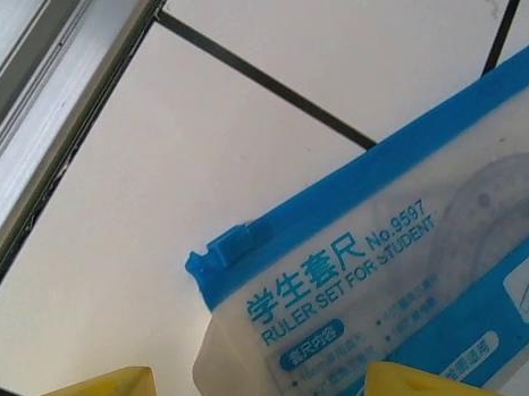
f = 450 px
1. Of the gripper's left or right sides in the wrist camera view, which one lacks the ruler-set pouch?
left
2. If the left side of the image is trimmed away right up to the gripper, is the ruler-set pouch removed?
no
